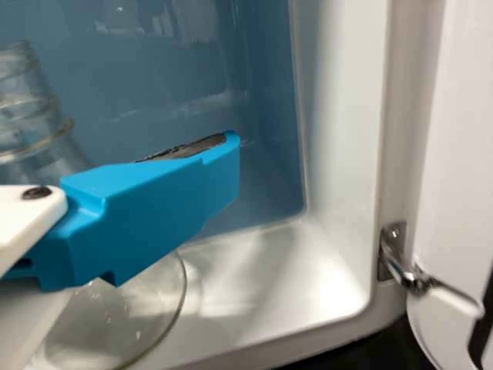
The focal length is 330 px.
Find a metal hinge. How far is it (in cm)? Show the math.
Location: (410, 277)
Opposite edges: (385, 225), (419, 295)
Size in the image = √((419 − 385)² + (295 − 225)²) = 78 px
True size ≈ 3.4 cm
Depth = focal length × true size ÷ size in the image = 330 × 3.4 ÷ 78 = 14.4 cm
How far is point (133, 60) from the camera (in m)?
0.276
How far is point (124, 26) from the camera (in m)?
0.266
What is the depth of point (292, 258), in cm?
20.7
